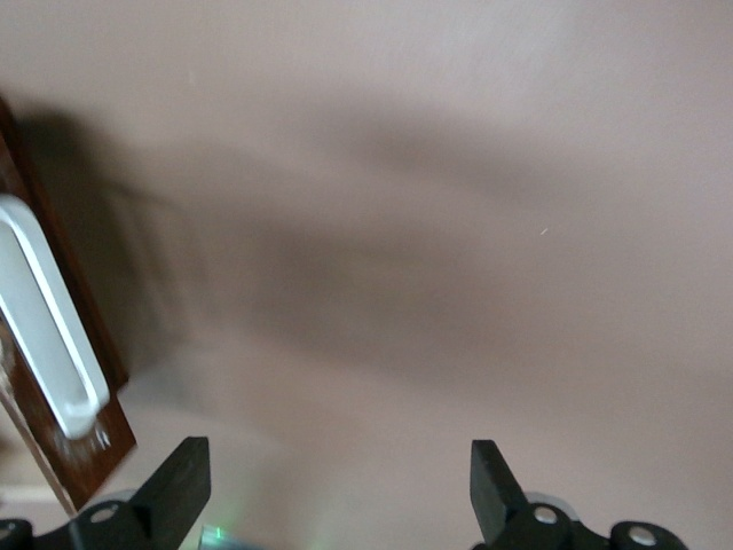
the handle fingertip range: 30 centimetres
